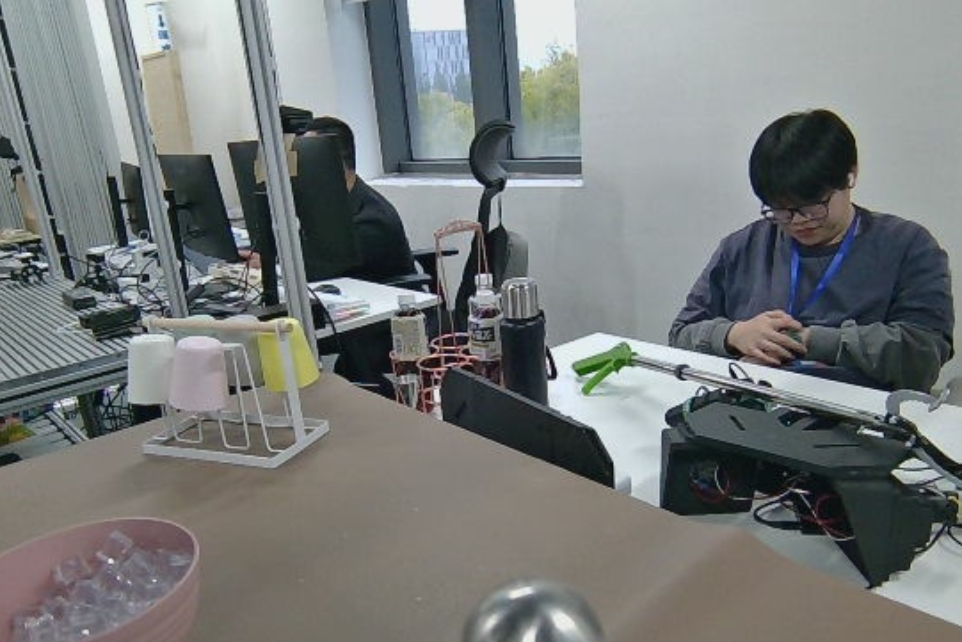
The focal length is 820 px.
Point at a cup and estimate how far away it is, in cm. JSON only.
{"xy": [150, 349], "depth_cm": 108.0}
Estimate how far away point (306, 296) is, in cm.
138.5
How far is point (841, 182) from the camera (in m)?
1.562
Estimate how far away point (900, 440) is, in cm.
89.7
